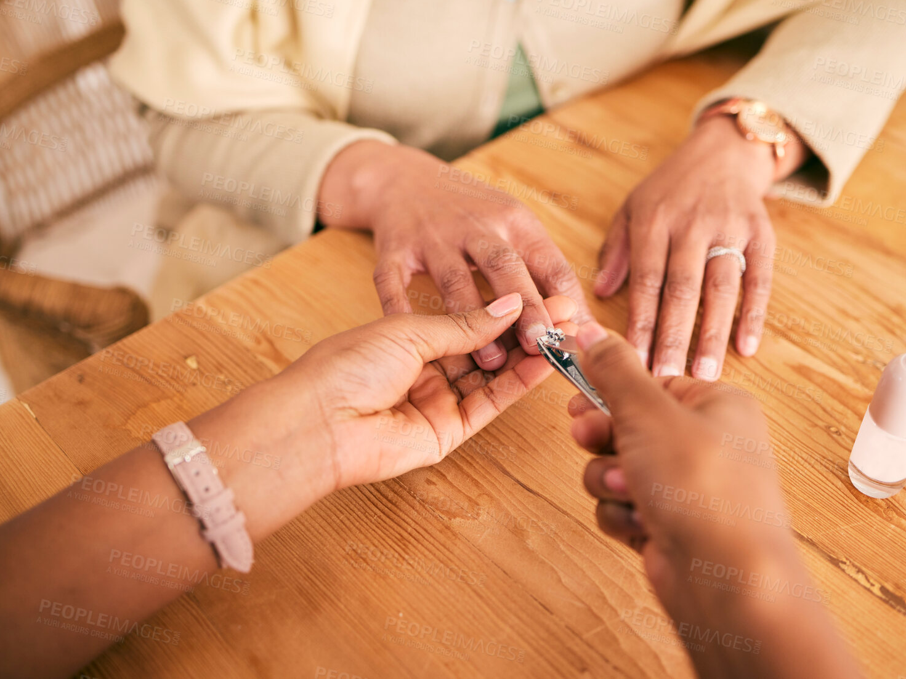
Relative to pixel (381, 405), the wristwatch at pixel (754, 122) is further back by 14.5cm.
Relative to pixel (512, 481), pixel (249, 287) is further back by 8.3cm.
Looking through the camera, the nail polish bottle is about 33.3cm away.
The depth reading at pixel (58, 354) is 54.7cm.
